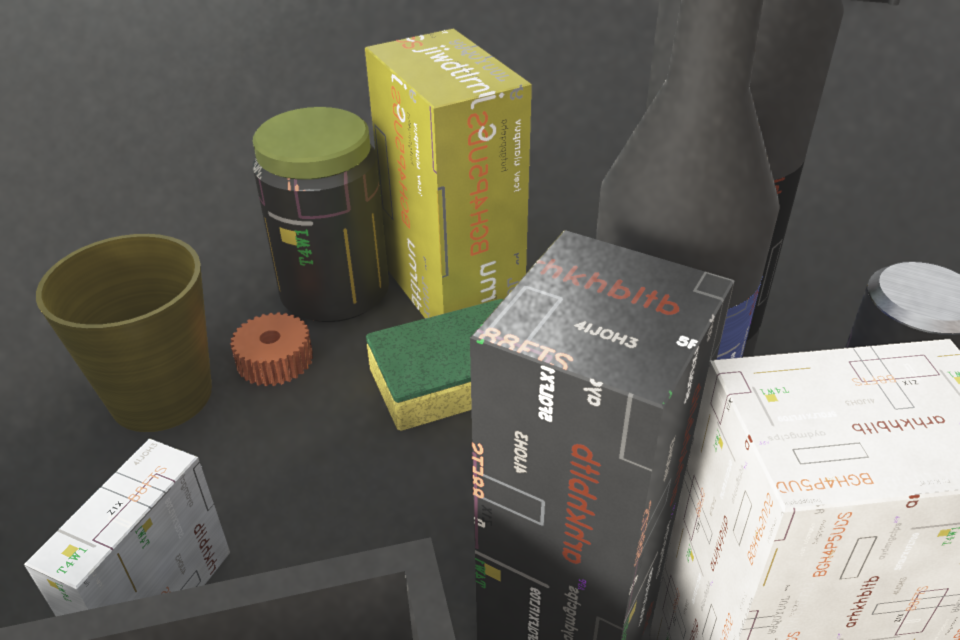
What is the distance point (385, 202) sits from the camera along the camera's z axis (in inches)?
23.23

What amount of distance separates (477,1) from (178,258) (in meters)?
0.711

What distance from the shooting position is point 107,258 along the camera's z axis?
0.509m

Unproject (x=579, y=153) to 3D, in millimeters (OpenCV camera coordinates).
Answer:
(92, -153, 775)

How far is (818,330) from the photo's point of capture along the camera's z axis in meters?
0.580

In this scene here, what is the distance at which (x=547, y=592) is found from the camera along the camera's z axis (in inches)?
13.64

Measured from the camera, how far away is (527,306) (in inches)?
11.47

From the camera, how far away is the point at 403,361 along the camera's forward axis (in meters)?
0.515

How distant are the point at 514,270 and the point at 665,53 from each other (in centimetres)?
18.9

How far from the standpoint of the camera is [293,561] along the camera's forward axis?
17.39 inches

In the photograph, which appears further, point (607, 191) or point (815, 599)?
point (607, 191)

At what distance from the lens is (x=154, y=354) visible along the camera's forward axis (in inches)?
18.47

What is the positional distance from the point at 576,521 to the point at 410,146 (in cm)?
28.2

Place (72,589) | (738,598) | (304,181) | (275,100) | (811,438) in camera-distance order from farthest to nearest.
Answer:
(275,100) → (304,181) → (72,589) → (738,598) → (811,438)

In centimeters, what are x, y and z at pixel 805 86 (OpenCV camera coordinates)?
(15.6, -11.2, 40.4)

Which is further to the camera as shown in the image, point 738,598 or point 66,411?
point 66,411

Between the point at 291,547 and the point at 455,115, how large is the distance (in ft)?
0.827
